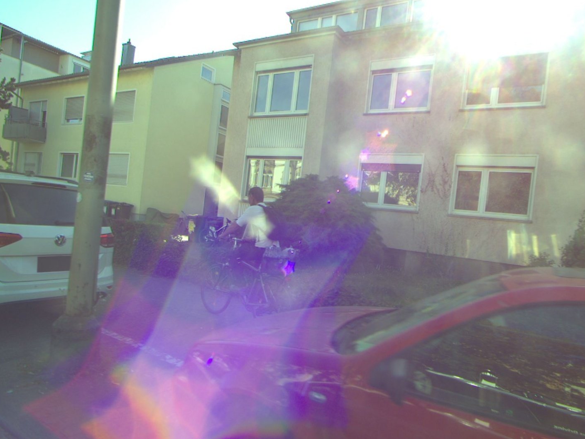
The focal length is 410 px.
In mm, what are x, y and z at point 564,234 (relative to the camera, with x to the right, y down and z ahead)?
(7316, 371, 10776)

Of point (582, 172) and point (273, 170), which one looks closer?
point (582, 172)

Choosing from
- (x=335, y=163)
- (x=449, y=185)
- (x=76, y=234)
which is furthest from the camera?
(x=335, y=163)

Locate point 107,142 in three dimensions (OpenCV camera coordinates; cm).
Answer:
(-161, -64, 365)

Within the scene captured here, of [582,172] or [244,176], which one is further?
[244,176]

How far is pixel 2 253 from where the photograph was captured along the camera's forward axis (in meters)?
4.03

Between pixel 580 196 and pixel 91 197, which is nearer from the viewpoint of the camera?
pixel 91 197

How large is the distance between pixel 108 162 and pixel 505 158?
11.2m

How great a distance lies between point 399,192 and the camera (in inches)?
743

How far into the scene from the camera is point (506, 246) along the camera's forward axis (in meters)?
11.5

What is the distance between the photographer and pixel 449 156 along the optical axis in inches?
494

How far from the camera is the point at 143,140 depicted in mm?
20698

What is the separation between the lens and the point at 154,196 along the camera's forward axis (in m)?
21.2

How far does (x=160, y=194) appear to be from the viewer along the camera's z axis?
2154cm

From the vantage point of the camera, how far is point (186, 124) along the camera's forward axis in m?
22.6

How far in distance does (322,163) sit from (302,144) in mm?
1026

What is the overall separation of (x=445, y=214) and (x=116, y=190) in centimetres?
1666

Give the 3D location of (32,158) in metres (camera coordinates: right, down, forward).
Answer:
(-16.58, -3.69, 26.87)

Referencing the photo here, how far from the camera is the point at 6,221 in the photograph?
13.4 ft

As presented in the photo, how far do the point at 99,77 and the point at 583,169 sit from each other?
1171 centimetres

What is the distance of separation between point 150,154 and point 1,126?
17.5 metres

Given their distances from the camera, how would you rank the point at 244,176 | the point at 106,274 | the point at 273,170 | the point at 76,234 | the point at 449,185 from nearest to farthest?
1. the point at 76,234
2. the point at 106,274
3. the point at 449,185
4. the point at 244,176
5. the point at 273,170

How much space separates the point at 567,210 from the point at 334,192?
20.7 feet
